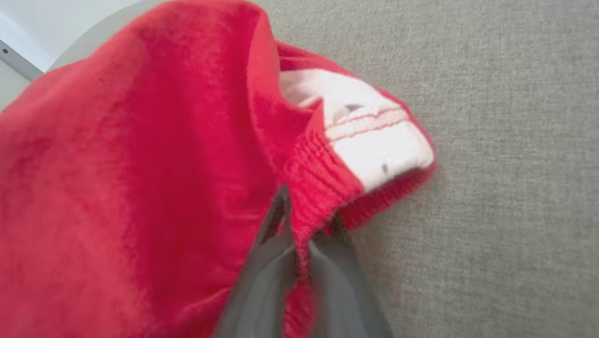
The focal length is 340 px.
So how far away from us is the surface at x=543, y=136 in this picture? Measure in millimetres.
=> 98 millimetres.
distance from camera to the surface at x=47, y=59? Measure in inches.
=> 36.6 inches.
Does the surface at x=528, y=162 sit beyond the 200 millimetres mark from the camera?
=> No.
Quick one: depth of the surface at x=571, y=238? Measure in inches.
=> 3.2 inches.
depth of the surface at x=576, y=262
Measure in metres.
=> 0.077 metres.
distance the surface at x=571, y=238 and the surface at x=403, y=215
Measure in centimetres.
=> 4.4 centimetres.
